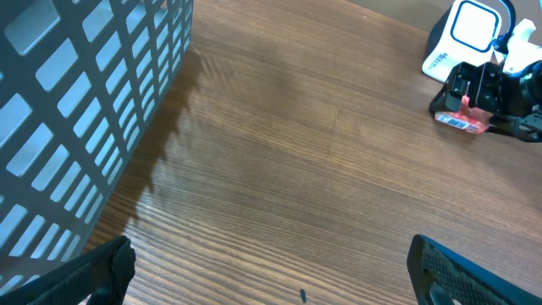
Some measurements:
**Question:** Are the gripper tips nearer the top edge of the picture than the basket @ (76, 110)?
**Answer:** No.

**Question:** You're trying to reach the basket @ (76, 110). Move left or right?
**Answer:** The basket @ (76, 110) lies to the gripper's left.

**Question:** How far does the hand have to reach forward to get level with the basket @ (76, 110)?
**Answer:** Depth-wise, along the approach, the basket @ (76, 110) lies in front of the fingers by 7.7 centimeters.

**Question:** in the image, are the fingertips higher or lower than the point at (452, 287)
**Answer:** In the image, the fingertips appear higher than the point at (452, 287).

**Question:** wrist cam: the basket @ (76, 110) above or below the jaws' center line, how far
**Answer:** Measured in the wrist cam image, the basket @ (76, 110)'s vertical distance from the end effector's aim line is 2.6 centimeters up.

